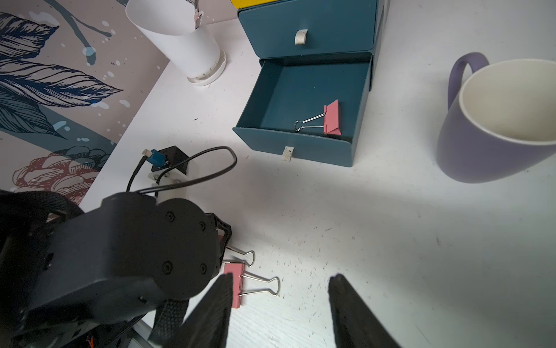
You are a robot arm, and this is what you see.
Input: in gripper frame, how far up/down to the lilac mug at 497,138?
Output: It's 4.1 centimeters up.
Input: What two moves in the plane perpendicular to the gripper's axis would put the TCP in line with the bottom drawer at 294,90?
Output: You'd move 2.8 centimeters right and 5.1 centimeters up.
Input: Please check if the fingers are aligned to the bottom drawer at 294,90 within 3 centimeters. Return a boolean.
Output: False
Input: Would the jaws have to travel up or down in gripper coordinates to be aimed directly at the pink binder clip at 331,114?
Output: Shift up.
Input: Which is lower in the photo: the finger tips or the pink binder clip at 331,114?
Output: The finger tips are lower in the photo.
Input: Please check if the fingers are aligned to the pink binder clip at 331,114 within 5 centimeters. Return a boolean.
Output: False
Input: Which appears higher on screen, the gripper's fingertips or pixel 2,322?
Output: The gripper's fingertips are higher in the picture.
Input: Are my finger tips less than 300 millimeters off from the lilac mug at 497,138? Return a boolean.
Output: True
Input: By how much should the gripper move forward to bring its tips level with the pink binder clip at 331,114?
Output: Around 26.2 centimeters forward.
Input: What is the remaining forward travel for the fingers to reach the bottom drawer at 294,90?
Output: 35.0 centimeters.
